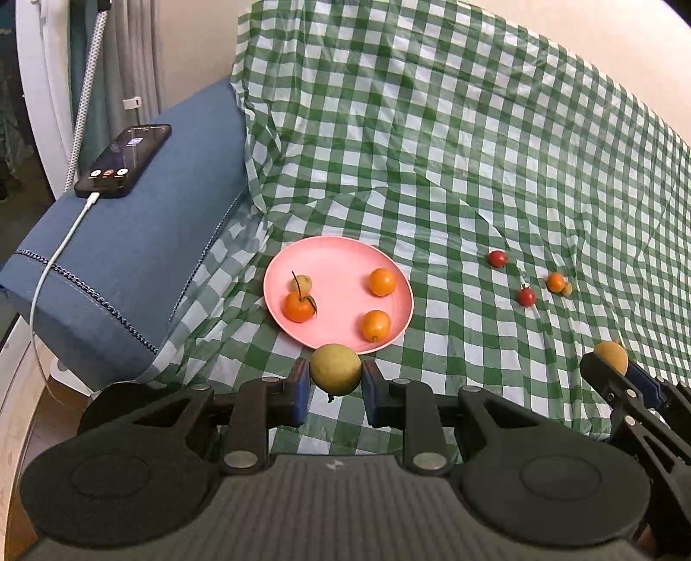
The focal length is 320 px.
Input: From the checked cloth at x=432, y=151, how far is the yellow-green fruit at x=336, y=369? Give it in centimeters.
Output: About 62.5 cm apart.
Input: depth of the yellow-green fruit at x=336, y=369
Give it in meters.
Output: Close to 0.129 m.
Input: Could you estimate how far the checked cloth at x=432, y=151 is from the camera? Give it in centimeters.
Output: 62.3 cm, roughly.
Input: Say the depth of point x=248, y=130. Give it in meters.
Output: It's 0.462 m away.
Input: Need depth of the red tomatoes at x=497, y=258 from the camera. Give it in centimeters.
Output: 52.2 cm.
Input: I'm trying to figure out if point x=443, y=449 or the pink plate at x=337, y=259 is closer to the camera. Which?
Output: Going with point x=443, y=449.
